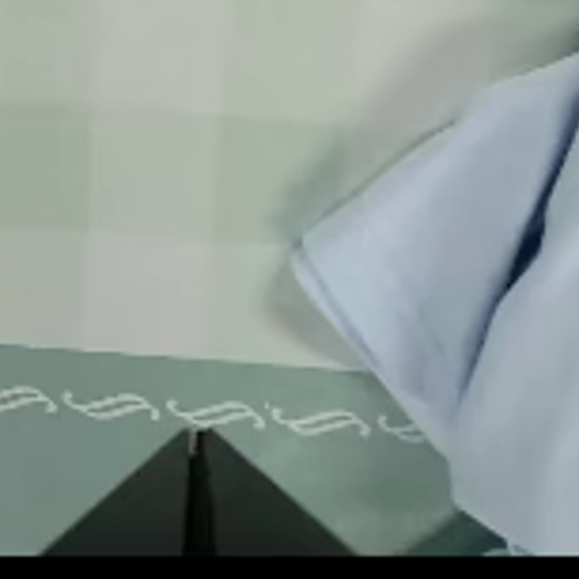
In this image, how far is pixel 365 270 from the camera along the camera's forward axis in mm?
298

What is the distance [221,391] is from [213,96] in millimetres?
102

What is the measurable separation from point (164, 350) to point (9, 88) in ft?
0.337

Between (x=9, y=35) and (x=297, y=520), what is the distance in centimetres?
19.8

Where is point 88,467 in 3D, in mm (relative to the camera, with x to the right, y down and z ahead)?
(-72, 65, 309)

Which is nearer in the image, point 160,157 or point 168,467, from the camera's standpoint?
point 168,467

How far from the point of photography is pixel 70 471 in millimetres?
308

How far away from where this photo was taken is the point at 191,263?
0.967ft

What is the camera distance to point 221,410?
307 mm

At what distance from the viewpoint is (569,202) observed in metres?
0.289

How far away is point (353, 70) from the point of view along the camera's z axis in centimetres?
28.4

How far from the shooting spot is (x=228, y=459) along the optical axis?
174 mm

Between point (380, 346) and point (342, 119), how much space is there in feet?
0.257

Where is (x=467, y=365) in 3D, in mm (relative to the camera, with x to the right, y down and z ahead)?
(60, 26, 307)

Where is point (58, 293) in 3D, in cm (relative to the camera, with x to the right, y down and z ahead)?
(-8.0, 0.1, 29.4)

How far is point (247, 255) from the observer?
0.970 ft

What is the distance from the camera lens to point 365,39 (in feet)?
0.924

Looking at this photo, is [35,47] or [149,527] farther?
[35,47]

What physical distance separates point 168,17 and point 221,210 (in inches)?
2.55

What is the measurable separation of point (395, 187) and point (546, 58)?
61 mm

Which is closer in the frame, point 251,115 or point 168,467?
point 168,467
